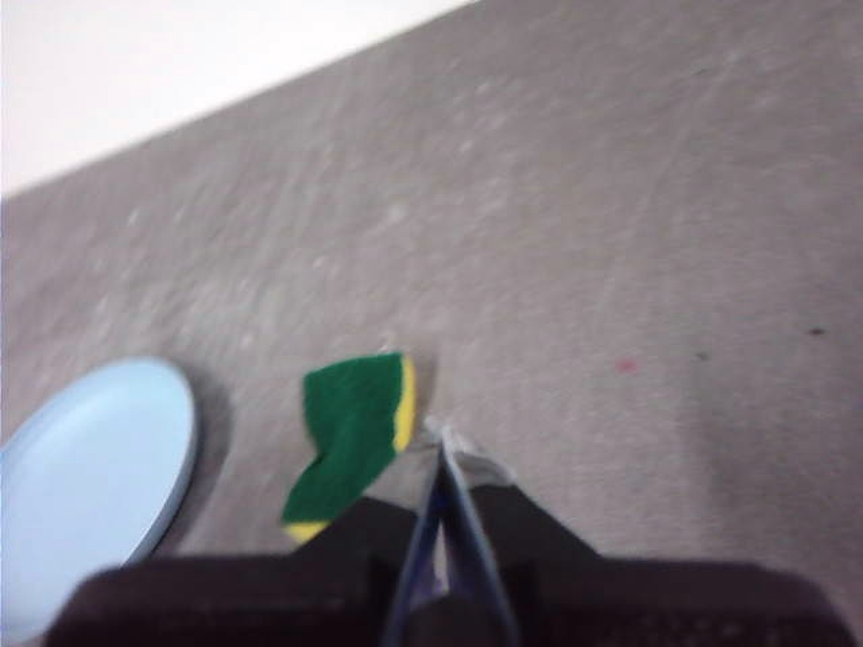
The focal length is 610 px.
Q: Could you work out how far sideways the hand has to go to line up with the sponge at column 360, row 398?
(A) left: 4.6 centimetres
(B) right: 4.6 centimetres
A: (A) left: 4.6 centimetres
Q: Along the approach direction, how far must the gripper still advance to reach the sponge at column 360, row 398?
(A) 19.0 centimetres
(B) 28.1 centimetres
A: (A) 19.0 centimetres
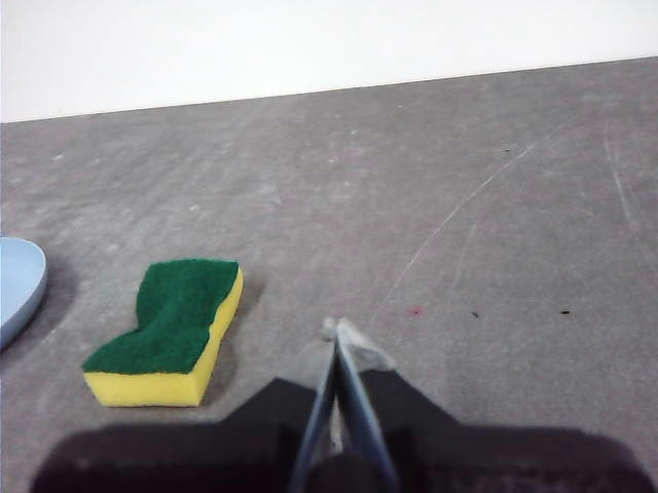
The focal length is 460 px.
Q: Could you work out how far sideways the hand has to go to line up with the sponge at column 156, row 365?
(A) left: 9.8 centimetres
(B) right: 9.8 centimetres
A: (A) left: 9.8 centimetres
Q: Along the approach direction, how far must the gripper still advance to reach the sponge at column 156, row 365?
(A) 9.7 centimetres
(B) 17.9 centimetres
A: (A) 9.7 centimetres
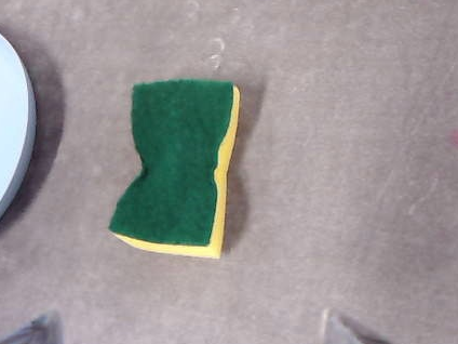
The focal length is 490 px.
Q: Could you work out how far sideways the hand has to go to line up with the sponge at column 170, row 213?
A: left: 1.4 centimetres
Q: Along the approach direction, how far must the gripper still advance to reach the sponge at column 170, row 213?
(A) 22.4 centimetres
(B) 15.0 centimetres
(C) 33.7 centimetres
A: (B) 15.0 centimetres
